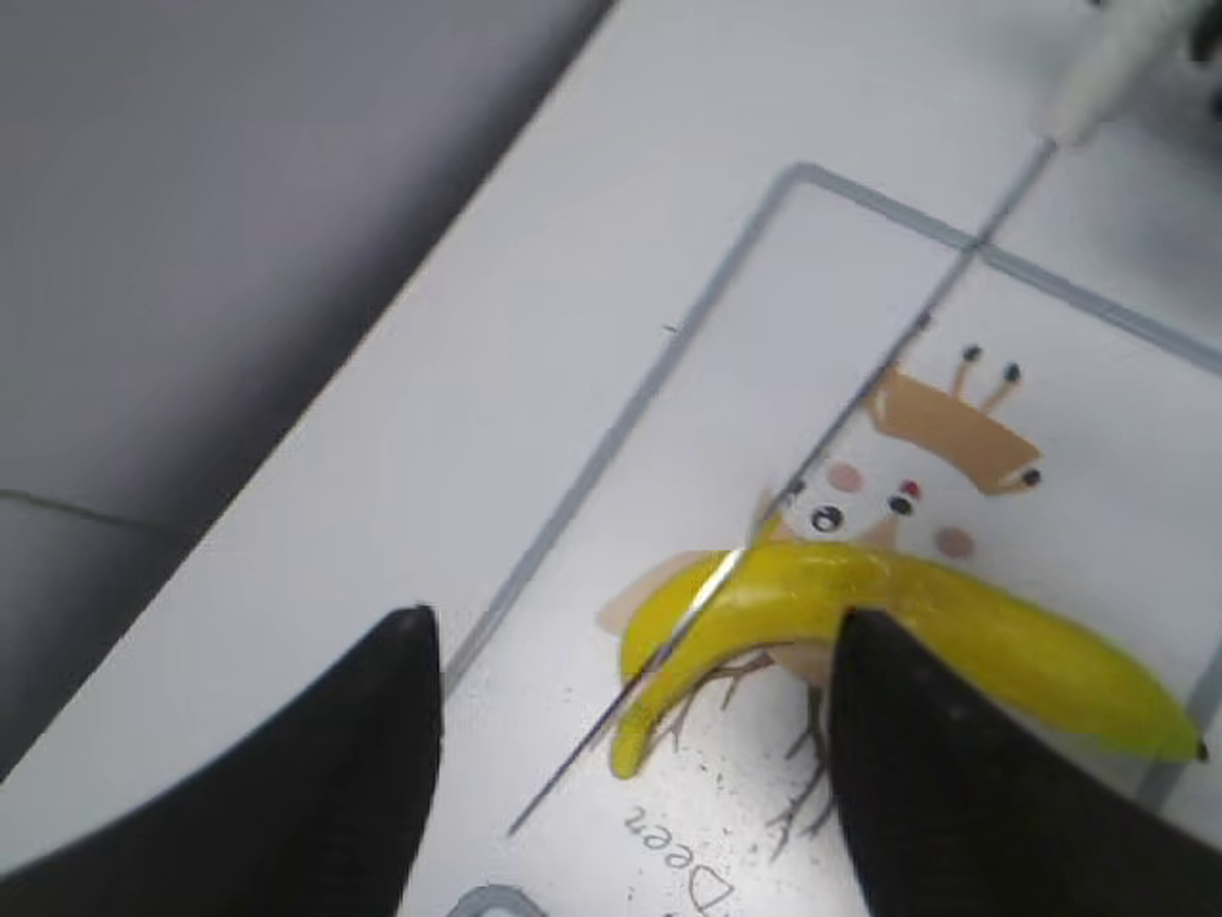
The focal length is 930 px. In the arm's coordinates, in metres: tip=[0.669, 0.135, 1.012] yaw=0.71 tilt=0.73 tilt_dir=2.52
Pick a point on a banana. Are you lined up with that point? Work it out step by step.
Banana: pixel (1028, 658)
Spot straight below the gripper: (757, 740)
Error right in the picture ≈ 0.087 m
Error up in the picture ≈ 0.024 m
Picture right, in the arm's axes = (cos(yaw), sin(yaw)) = (cos(0.71), sin(0.71)) = (0.758, 0.652)
Picture up, in the arm's axes = (-sin(yaw), cos(yaw)) = (-0.652, 0.758)
Move = error right · picture right + error up · picture up = 0.087 · (0.758, 0.652) + 0.024 · (-0.652, 0.758) = (0.050, 0.075) m
Target = tip + move = (0.669, 0.135) + (0.050, 0.075) = (0.719, 0.210) m
Distance to move = √(0.050² + 0.075²) = 0.090 m
Lined up (within 0.02 m)? 0.090 ≥ 0.02, so no
